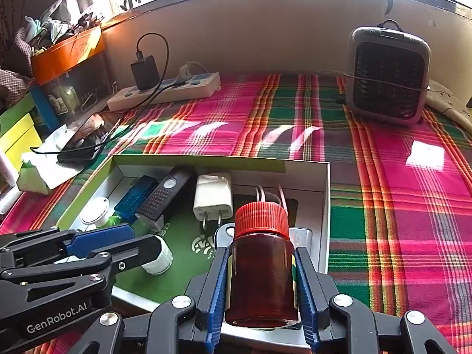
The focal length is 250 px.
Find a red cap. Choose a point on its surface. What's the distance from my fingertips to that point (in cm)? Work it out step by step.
Where the fingertips would meet: pixel (260, 260), depth ≈ 12.9 cm
Red cap: pixel (262, 219), depth ≈ 11.3 cm
Forward = object depth - fingertip depth = 11.3 - 12.9 = -1.6 cm
Right of the fingertips ≈ 0.1 cm
Down from the fingertips ≈ -2.4 cm
Total distance = √(forward² + right² + down²) = √((-1.6)² + 0.1² + (-2.4)²) = 2.9 cm
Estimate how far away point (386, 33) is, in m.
0.23
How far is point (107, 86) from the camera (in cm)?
56.7
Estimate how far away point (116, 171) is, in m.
0.26
